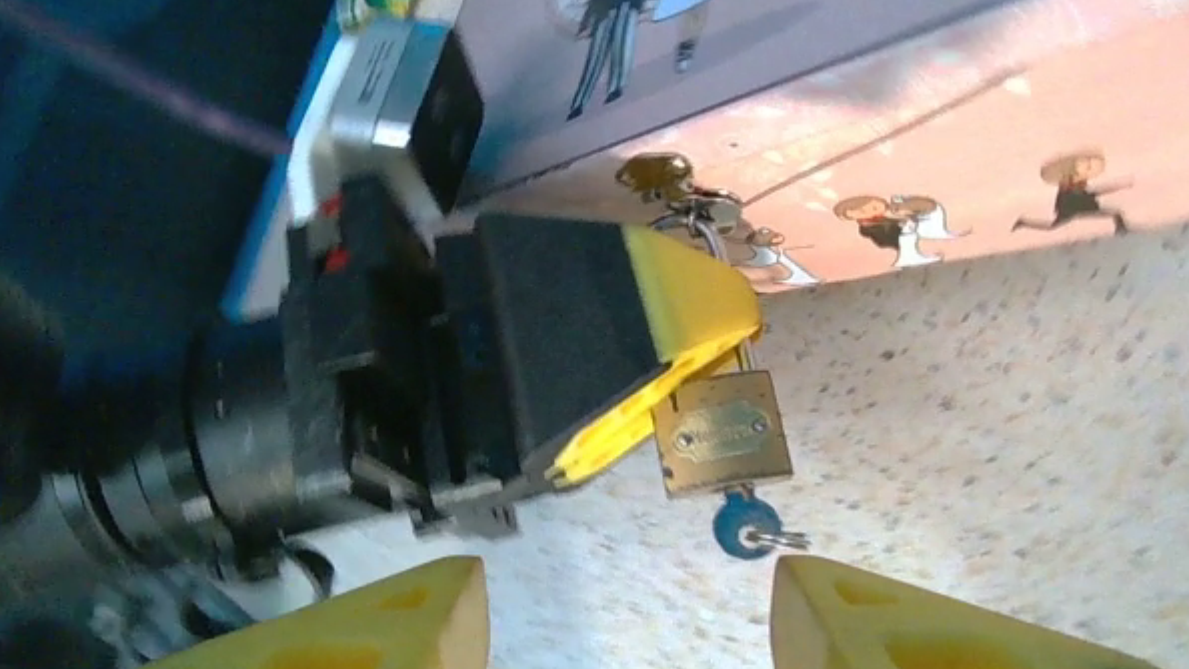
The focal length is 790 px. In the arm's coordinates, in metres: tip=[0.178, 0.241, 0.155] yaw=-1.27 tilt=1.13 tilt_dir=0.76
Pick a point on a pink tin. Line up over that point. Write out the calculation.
Pink tin: pixel (915, 39)
Going straight down, the gripper lands at: (1044, 652)
Offset right in the picture ≈ 0.035 m (measured in the arm's xy plane; from this camera angle, the point appears left of the landing spot)
Offset up in the picture ≈ 0.101 m
Picture right, in the arm's axes = (cos(yaw), sin(yaw)) = (cos(-1.27), sin(-1.27)) = (0.296, -0.955)
Picture up, in the arm's axes = (-sin(yaw), cos(yaw)) = (0.955, 0.296)
Move = offset right × picture right + offset up × picture up = 0.035 × (0.296, -0.955) + 0.101 × (0.955, 0.296) = (0.107, -0.004) m
New position = tip + move = (0.178, 0.241) + (0.107, -0.004) = (0.285, 0.237) m
Distance to move = √(0.107² + (-0.004)²) = 0.107 m
Already lined up (within 0.02 m)? 0.107 ≥ 0.02, so no
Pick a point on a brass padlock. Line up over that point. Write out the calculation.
Brass padlock: pixel (725, 429)
Going straight down, the gripper lands at: (1044, 652)
Offset right in the picture ≈ -0.034 m
Offset up in the picture ≈ 0.046 m
Picture right, in the arm's axes = (cos(yaw), sin(yaw)) = (cos(-1.27), sin(-1.27)) = (0.296, -0.955)
Picture up, in the arm's axes = (-sin(yaw), cos(yaw)) = (0.955, 0.296)
Move = offset right × picture right + offset up × picture up = -0.034 × (0.296, -0.955) + 0.046 × (0.955, 0.296) = (0.034, 0.046) m
New position = tip + move = (0.178, 0.241) + (0.034, 0.046) = (0.212, 0.287) m
Distance to move = √(0.034² + 0.046²) = 0.057 m
Already lined up (within 0.02 m)? 0.057 ≥ 0.02, so no
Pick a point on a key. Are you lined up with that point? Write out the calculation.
Key: pixel (745, 523)
Going straight down, the gripper lands at: (1044, 652)
Offset right in the picture ≈ -0.035 m
Offset up in the picture ≈ 0.026 m
Picture right, in the arm's axes = (cos(yaw), sin(yaw)) = (cos(-1.27), sin(-1.27)) = (0.296, -0.955)
Picture up, in the arm's axes = (-sin(yaw), cos(yaw)) = (0.955, 0.296)
Move = offset right × picture right + offset up × picture up = -0.035 × (0.296, -0.955) + 0.026 × (0.955, 0.296) = (0.014, 0.041) m
New position = tip + move = (0.178, 0.241) + (0.014, 0.041) = (0.192, 0.282) m
Distance to move = √(0.014² + 0.041²) = 0.043 m
Lined up (within 0.02 m)? 0.043 ≥ 0.02, so no
